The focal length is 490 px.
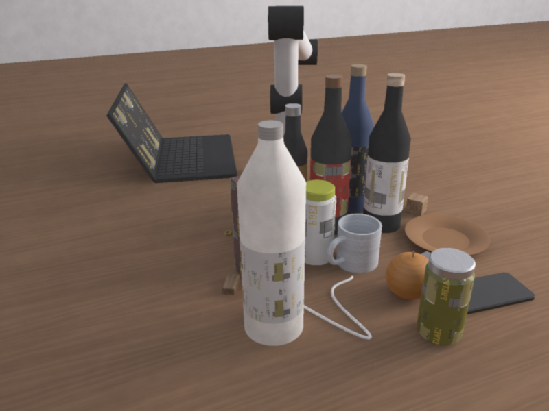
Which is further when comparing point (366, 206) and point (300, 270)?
point (366, 206)

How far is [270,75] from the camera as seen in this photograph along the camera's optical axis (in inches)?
87.93

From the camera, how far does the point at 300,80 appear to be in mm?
2130

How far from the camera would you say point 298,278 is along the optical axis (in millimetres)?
658

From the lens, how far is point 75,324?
73.7 centimetres

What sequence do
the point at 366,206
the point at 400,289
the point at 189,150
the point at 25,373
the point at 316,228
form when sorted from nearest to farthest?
the point at 25,373, the point at 400,289, the point at 316,228, the point at 366,206, the point at 189,150

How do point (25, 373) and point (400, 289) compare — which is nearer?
point (25, 373)

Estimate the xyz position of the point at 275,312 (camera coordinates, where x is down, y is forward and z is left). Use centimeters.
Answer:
(14.5, 66.4, -0.1)

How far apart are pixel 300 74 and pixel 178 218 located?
1.40 m

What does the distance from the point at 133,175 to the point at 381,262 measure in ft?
2.23

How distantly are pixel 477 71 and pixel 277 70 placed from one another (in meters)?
1.52

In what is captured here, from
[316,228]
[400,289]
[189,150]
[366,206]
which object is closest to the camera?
[400,289]

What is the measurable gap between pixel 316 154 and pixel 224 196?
301 millimetres

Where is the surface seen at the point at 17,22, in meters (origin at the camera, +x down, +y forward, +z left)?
(-0.937, 2.506, 1.316)

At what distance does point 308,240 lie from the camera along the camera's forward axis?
839mm

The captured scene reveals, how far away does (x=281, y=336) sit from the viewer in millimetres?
686

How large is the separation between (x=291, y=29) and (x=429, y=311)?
2.044ft

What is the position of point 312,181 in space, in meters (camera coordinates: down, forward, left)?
(-0.042, 0.842, -0.065)

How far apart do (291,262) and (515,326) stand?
0.36 m

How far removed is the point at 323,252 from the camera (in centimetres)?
84.8

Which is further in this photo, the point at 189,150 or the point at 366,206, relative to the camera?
the point at 189,150

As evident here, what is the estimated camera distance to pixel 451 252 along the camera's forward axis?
666 mm

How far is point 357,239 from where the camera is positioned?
815mm
